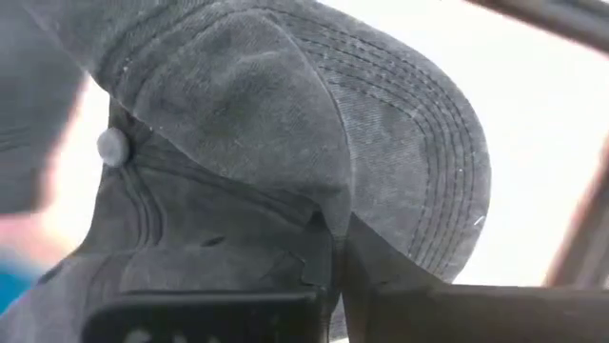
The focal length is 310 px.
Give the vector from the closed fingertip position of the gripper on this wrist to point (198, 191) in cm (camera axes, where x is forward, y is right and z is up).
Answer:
(0.2, -4.8, 1.2)

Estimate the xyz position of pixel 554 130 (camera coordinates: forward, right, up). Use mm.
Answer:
(222, 183, 32)

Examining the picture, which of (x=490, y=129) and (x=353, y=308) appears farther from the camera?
(x=490, y=129)

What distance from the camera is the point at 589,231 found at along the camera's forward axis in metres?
0.22

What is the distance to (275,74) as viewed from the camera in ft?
0.32

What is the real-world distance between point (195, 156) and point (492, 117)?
8.43 inches

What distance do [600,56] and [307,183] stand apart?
253 mm

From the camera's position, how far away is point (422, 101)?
119mm

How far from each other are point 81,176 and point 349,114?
0.21m

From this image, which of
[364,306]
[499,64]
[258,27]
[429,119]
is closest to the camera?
[364,306]

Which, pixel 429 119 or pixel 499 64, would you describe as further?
pixel 499 64

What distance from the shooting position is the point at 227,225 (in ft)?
0.35

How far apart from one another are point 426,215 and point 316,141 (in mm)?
60

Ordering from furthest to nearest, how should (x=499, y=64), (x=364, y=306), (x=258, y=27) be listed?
(x=499, y=64), (x=258, y=27), (x=364, y=306)

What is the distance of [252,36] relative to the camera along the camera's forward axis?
98mm

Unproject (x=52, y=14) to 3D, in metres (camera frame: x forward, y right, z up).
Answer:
(0.097, -0.079, 0.050)

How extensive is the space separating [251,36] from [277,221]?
2.40 inches

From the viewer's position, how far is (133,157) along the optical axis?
0.11 meters

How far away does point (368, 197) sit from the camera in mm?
118

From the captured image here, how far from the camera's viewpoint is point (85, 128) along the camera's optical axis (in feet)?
0.71

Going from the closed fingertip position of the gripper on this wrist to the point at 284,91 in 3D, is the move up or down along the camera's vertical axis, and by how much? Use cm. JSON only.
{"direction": "up", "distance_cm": 4.4}

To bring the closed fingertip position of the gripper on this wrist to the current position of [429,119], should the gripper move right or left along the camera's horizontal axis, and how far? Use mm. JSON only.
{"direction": "right", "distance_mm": 39}

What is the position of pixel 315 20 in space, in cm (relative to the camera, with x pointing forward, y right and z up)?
(11.0, 0.5, 5.5)

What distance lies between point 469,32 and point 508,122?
0.07m

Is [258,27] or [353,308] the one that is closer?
[353,308]

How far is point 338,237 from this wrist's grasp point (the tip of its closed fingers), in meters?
0.02

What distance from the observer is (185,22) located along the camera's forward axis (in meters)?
0.10
